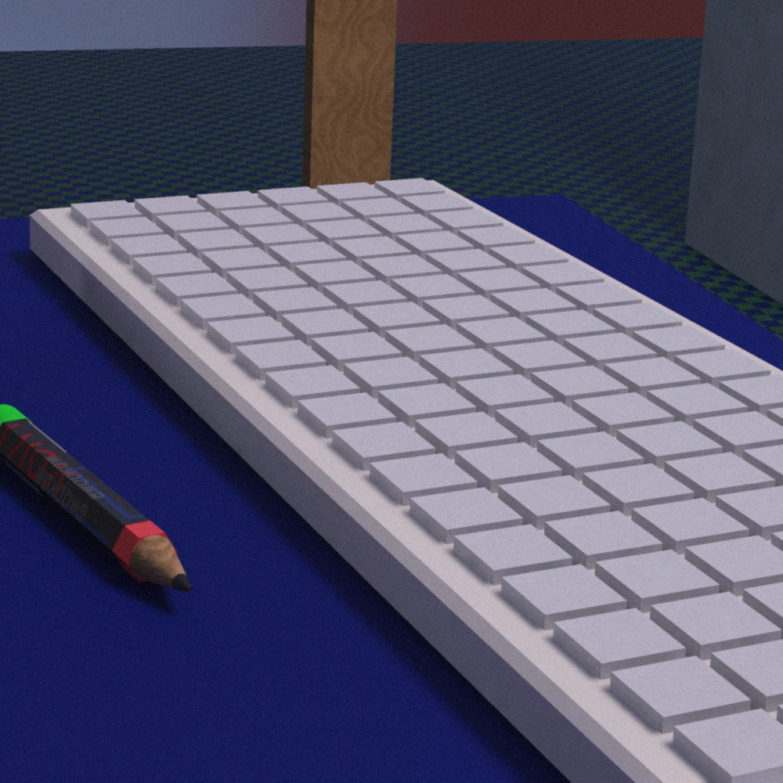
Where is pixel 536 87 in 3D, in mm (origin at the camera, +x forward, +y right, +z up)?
(4572, 320, 670)

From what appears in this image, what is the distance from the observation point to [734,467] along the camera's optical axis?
419 mm

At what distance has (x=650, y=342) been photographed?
19.44 inches

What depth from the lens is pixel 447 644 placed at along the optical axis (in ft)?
1.20

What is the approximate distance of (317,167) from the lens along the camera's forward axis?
7.037 feet

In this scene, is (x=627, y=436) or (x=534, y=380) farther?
(x=534, y=380)

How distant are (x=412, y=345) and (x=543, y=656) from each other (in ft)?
0.50

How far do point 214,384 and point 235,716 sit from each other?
13.1 cm

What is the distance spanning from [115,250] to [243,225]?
0.04 metres

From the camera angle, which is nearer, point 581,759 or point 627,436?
point 581,759

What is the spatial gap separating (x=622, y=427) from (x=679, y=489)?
0.121ft

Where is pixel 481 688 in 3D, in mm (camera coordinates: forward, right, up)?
(356, 15, -51)

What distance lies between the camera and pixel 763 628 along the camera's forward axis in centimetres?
35.0

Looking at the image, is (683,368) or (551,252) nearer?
(683,368)

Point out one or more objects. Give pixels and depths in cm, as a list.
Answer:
- pencil (89, 503): 40.9 cm

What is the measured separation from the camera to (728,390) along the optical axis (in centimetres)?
46.5

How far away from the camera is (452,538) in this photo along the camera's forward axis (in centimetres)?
38.5

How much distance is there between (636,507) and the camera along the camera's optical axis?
0.40 metres
